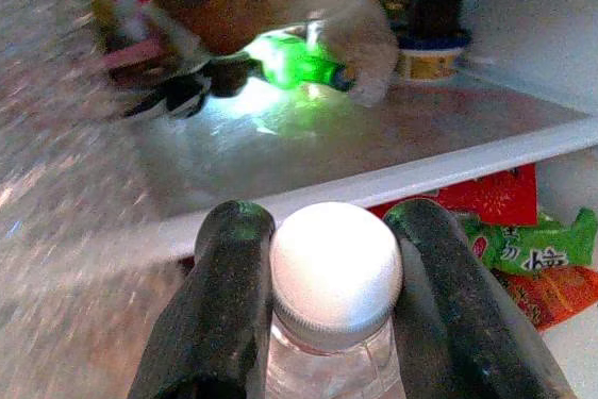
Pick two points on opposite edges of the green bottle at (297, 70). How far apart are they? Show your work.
Real span: about 5.8 cm
Edge pixels: (292, 88), (307, 41)
Apparent span = sqrt((307 - 292)^2 + (88 - 41)^2) = 49 px
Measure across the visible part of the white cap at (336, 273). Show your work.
Real span: about 2.9 cm
Edge pixels: (330, 202), (343, 348)
Apparent span = sqrt((343 - 330)^2 + (348 - 202)^2) = 147 px
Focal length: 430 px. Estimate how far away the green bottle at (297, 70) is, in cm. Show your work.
Depth = focal length * real span / apparent span = 430 * 5.8 / 49 = 50.9 cm
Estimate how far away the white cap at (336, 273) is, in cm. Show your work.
Depth = focal length * real span / apparent span = 430 * 2.9 / 147 = 8.5 cm
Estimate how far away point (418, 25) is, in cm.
54.9
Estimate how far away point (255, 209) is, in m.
0.09
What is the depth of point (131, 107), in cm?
44.1
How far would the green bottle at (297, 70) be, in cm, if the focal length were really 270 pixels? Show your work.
Depth = focal length * real span / apparent span = 270 * 5.8 / 49 = 32.0 cm
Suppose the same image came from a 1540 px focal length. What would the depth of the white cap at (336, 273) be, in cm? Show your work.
Depth = focal length * real span / apparent span = 1540 * 2.9 / 147 = 30.4 cm
